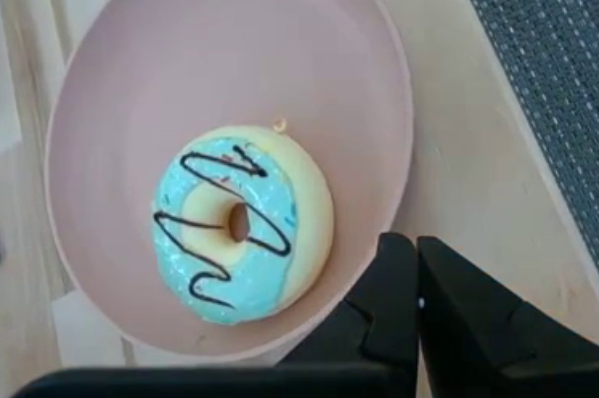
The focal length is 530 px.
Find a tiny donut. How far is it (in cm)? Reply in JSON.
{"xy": [236, 273], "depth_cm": 20.6}
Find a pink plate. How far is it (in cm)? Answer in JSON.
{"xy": [243, 36], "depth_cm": 25.6}
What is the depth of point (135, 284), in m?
0.249
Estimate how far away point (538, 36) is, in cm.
21.0
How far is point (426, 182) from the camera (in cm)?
21.8
